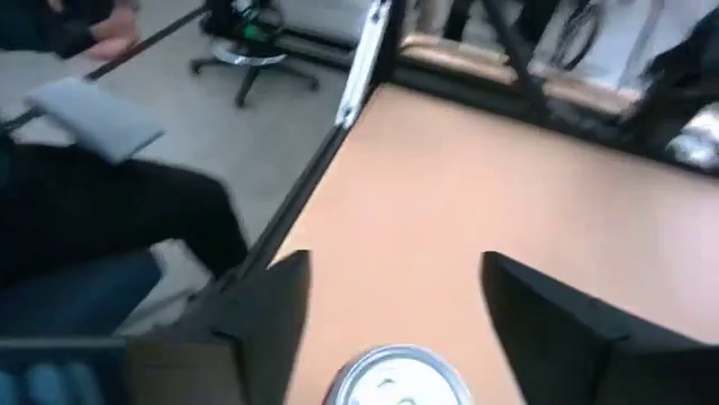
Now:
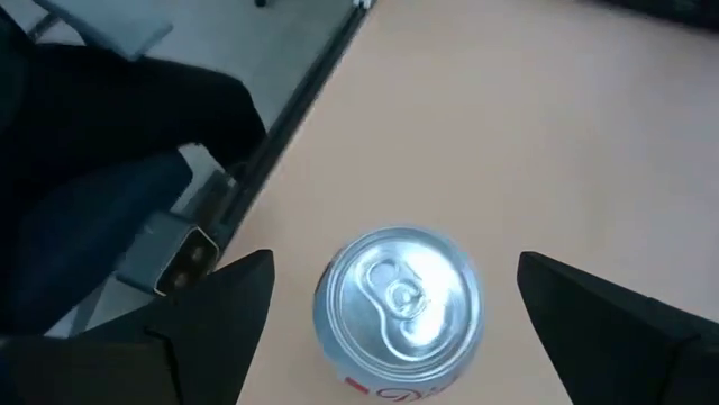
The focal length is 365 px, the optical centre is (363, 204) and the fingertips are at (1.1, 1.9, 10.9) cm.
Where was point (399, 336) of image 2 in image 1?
out of view
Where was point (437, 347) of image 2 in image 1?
out of view
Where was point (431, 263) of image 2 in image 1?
[425, 381]
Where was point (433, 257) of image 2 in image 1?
[426, 373]
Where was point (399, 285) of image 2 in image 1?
[400, 403]
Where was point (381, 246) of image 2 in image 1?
[382, 366]
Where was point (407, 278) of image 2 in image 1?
[405, 395]
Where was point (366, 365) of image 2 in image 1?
out of view
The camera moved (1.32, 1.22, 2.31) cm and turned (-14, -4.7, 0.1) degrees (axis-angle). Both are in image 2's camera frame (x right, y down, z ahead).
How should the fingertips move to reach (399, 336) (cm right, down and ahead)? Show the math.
In image 1: out of view, so can't triangulate
Depth by eye ≈ 11.8 cm
Right of the camera = (x − centre x) × depth / focal length = (399 − 363) × 11.8 / 365 = 1.2 cm
Down from the camera = (y − centre y) × depth / focal length = (336 − 204) × 11.8 / 365 = 4.3 cm
From the fingertips = (right, down, depth) − fingertips = (1.2, 4.3, 11.8) − (1.1, 1.9, 10.9) = (0.1, 2.4, 0.9) cm
Between the fingers? no
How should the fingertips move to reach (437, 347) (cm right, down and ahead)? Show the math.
In image 1: out of view, so can't triangulate
Depth by eye ≈ 11.8 cm
Right of the camera = (x − centre x) × depth / focal length = (437 − 363) × 11.8 / 365 = 2.4 cm
Down from the camera = (y − centre y) × depth / focal length = (347 − 204) × 11.8 / 365 = 4.6 cm
From the fingertips = (right, down, depth) − fingertips = (2.4, 4.6, 11.8) − (1.1, 1.9, 10.9) = (1.3, 2.7, 0.9) cm
Between the fingers? no
